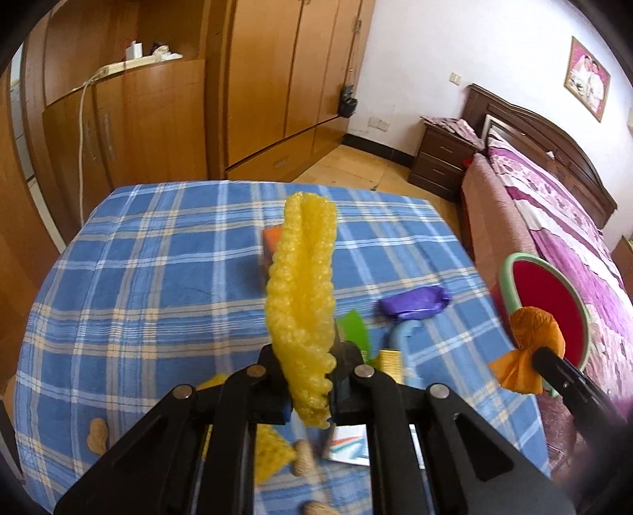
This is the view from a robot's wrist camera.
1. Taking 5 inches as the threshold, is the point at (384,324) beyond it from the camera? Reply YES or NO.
YES.
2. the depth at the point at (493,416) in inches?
6.0 inches.
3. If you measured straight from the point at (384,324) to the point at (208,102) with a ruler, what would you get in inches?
30.9 inches.
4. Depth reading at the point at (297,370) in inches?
2.7 inches.
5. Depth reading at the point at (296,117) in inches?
41.2 inches.
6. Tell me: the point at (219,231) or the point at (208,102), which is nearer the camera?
The point at (219,231).
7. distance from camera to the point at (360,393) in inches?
2.8 inches.
